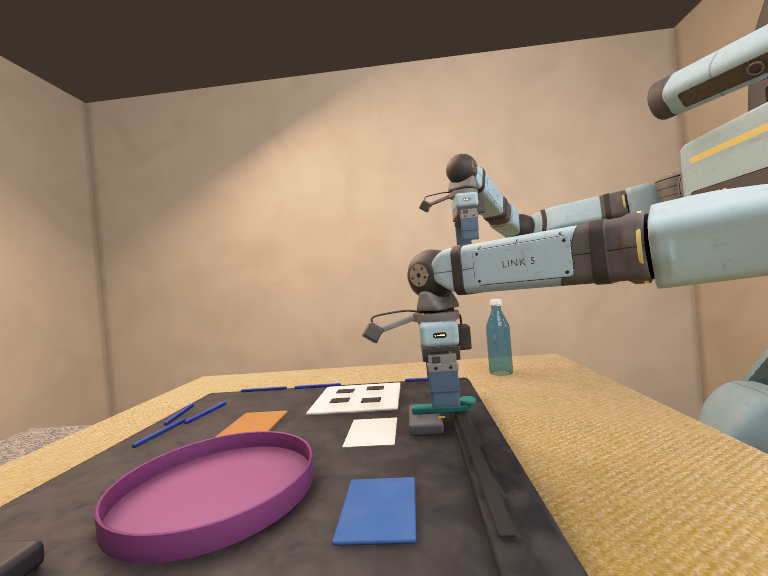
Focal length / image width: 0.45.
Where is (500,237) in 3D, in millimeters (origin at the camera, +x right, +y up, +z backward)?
(768, 333, -2384)

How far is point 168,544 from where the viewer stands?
338 millimetres

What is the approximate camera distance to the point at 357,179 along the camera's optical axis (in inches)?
96.49

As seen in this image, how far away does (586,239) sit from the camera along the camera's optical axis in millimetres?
383

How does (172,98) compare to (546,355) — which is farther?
(172,98)

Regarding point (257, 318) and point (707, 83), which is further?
point (257, 318)

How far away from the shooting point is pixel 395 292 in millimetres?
2439

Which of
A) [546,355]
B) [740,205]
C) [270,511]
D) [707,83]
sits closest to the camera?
[740,205]

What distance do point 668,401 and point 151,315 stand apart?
3523mm

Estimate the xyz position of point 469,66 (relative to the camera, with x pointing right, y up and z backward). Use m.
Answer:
(0.564, 1.462, -2.388)

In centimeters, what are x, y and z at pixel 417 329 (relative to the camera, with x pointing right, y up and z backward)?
(22.5, -27.9, -243.1)

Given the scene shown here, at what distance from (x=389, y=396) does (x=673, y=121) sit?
8.890ft

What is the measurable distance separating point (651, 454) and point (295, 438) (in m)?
0.538

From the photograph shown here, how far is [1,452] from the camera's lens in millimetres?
805

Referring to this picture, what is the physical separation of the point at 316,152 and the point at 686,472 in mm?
2461

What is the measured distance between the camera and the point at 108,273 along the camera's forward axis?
8.504ft

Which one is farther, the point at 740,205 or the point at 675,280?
the point at 675,280

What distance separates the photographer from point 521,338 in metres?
2.380

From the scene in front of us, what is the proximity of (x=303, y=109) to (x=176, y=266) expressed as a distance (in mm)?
1409

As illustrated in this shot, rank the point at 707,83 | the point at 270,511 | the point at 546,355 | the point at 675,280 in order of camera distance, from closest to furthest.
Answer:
the point at 675,280, the point at 270,511, the point at 707,83, the point at 546,355

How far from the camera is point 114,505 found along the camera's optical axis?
1.432 ft

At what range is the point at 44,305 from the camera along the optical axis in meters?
2.188

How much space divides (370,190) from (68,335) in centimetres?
216.6
